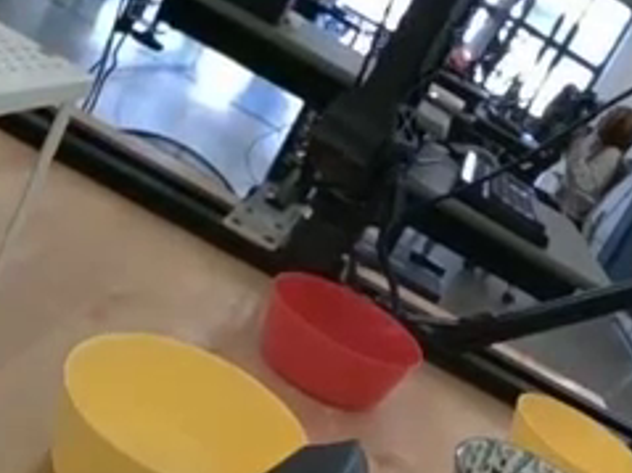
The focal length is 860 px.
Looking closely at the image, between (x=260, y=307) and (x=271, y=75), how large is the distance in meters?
0.562

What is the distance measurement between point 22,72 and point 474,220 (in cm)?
82.9

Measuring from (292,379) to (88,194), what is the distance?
25.2cm

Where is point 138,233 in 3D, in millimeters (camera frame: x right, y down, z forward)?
(-133, -1, 687)

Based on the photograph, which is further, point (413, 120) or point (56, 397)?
point (413, 120)

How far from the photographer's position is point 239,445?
16.87 inches

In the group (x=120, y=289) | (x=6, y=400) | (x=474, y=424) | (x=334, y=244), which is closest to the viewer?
(x=6, y=400)

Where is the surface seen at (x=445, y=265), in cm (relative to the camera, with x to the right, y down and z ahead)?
(18.5, 4.2, 119.6)

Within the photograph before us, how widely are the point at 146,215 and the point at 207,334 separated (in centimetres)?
18.8

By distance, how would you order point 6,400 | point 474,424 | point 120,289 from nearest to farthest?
point 6,400 → point 120,289 → point 474,424

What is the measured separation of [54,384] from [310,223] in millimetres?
358

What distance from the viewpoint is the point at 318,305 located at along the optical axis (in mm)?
643

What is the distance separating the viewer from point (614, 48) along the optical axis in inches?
191.39

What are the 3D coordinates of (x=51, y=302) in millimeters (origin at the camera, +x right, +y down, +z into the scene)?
(-151, 40, 520)

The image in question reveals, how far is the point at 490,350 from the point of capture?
792 millimetres

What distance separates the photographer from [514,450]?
500 mm

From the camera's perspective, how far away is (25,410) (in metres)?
0.412

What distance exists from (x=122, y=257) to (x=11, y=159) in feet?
0.450

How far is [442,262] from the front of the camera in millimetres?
1197

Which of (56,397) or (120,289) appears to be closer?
(56,397)

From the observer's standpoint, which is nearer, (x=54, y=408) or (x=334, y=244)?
(x=54, y=408)

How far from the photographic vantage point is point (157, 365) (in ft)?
1.411

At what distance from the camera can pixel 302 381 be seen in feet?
1.862
